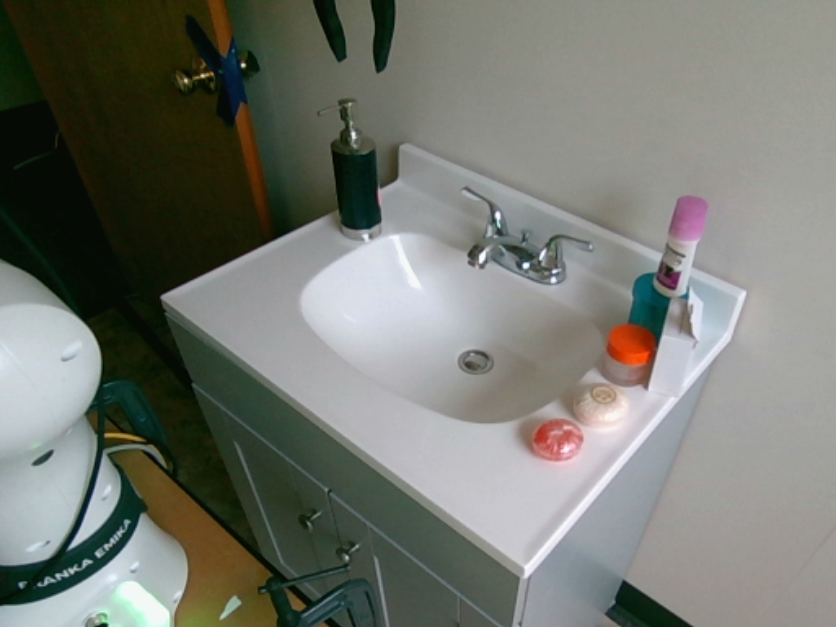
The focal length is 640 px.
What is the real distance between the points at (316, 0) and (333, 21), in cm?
3.0
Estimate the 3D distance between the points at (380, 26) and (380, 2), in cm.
2.9
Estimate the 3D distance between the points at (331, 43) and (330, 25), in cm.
2.3
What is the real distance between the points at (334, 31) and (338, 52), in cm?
2.7
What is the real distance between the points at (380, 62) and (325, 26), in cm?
8.7
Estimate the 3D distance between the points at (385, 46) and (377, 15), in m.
0.041
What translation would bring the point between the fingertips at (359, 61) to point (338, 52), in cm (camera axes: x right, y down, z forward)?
-3.0, -1.3, 0.4
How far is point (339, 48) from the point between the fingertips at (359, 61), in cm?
3.4
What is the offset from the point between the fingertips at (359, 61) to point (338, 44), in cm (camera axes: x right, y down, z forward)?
-2.8, -2.1, -0.2
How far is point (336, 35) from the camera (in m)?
0.864
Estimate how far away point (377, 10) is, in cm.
80.2
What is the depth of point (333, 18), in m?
0.847
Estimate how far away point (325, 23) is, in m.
0.848
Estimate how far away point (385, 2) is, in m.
0.790
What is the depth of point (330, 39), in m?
0.862
